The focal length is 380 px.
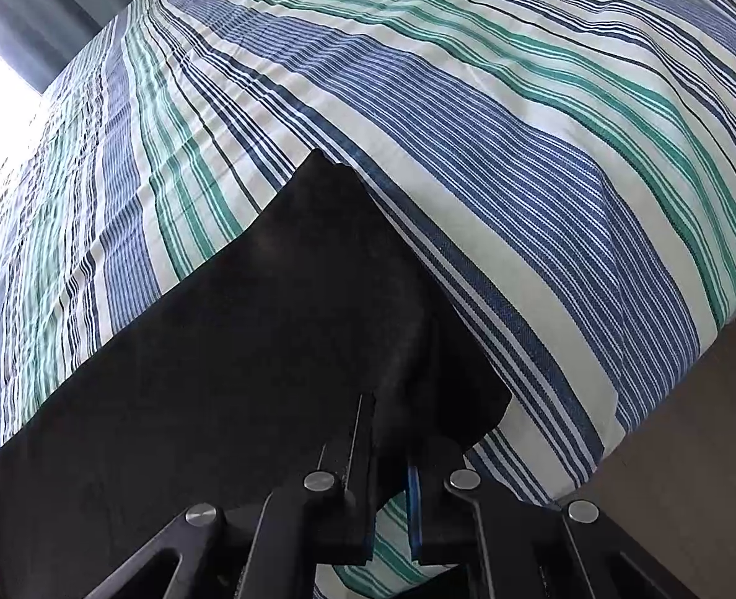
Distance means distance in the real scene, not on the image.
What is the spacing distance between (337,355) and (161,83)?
0.454 metres

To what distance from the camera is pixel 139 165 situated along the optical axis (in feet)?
0.991

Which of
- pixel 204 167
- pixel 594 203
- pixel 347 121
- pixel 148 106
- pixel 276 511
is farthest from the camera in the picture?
pixel 148 106

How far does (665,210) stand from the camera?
0.388ft

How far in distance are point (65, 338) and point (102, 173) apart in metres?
0.212

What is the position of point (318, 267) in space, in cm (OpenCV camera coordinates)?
(-2.0, -1.3, 15.5)

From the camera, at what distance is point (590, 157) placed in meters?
0.130

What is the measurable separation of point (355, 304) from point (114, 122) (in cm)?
50.1

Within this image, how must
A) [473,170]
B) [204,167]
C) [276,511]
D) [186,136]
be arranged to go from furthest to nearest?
[186,136] → [204,167] → [473,170] → [276,511]

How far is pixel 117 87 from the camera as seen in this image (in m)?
0.481

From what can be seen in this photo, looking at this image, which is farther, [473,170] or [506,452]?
[473,170]

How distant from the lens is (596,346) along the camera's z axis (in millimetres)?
121

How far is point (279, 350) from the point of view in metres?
0.149

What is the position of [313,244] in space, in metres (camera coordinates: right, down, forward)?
(-0.023, -0.023, 0.160)

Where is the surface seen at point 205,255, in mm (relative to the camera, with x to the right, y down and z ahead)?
(-92, -25, 201)

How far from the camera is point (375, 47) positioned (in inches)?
8.57

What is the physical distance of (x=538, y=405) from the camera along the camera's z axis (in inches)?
4.86

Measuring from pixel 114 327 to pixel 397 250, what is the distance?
0.649 ft

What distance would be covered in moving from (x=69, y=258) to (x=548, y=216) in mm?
412

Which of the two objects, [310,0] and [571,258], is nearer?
[571,258]

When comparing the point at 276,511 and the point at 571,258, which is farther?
the point at 571,258

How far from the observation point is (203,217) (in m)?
0.213

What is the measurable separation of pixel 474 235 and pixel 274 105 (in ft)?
0.570
